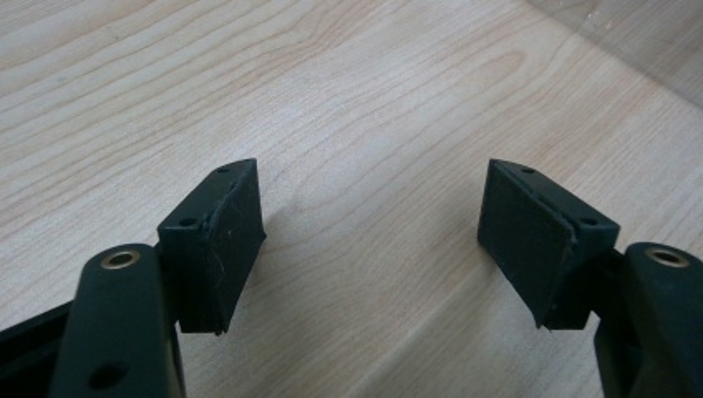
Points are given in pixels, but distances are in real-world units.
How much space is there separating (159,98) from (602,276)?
0.446 feet

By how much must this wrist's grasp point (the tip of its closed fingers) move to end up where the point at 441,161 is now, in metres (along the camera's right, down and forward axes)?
(0.024, -0.008, 0.009)

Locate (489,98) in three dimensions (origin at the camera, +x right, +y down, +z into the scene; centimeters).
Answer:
(4.9, -3.6, 12.8)

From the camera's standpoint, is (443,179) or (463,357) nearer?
(463,357)

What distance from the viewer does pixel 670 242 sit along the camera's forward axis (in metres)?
0.106

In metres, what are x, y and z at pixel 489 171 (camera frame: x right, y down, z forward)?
(0.034, -0.007, 0.089)

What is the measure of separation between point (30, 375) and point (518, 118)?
0.139m

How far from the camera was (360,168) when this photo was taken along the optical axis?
0.115 meters

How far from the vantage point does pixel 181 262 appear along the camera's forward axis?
6.7 centimetres

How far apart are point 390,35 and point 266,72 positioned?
5.1 cm

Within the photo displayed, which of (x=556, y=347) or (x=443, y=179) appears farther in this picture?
(x=443, y=179)

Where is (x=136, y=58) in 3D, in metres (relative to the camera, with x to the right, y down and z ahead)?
(-0.080, -0.052, 0.133)

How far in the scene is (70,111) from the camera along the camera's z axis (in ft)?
0.399

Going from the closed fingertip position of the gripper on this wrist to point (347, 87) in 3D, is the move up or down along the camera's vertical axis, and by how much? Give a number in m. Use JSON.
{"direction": "up", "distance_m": 0.036}

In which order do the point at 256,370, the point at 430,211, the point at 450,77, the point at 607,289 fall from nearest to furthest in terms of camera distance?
the point at 607,289
the point at 256,370
the point at 430,211
the point at 450,77

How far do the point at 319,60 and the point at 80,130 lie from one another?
8.5 cm

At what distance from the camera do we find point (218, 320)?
0.072 meters

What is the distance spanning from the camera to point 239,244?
0.269ft

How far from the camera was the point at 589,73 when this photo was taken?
134 millimetres

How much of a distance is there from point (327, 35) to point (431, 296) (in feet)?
0.342

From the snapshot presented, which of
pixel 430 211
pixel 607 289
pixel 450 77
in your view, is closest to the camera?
pixel 607 289

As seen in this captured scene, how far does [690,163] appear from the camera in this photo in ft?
0.386

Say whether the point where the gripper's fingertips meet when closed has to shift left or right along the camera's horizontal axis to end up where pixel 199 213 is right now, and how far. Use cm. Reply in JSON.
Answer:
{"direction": "left", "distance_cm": 3.4}

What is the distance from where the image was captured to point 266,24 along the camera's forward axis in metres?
0.142

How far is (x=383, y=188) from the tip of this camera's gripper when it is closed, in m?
0.007
